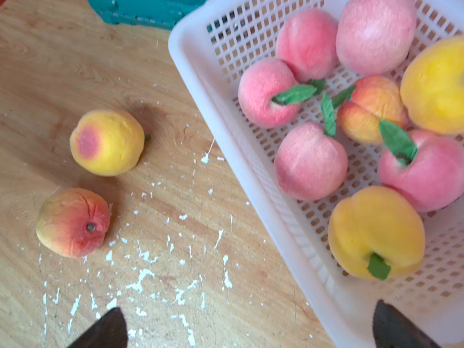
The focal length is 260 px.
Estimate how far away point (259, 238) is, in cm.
30.1
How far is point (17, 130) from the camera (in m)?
0.403
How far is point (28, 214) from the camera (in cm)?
34.9
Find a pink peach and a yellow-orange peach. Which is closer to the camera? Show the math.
Pink peach: at (310, 161), depth ≈ 24.5 cm
Yellow-orange peach: at (72, 225), depth ≈ 26.9 cm
Depths: 24.5 < 26.9
Answer: pink peach
